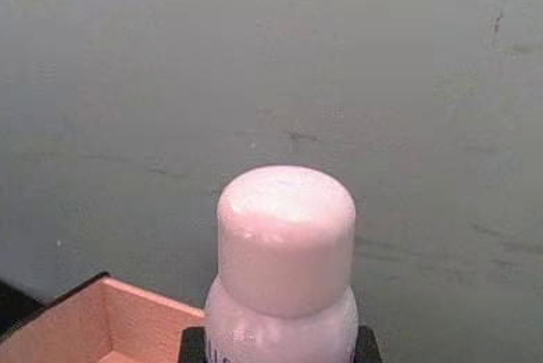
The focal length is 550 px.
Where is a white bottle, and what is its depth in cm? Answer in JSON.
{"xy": [281, 309], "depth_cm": 12.9}
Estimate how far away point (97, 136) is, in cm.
43.9
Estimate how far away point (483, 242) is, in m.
0.282
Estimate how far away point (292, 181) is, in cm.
13.4
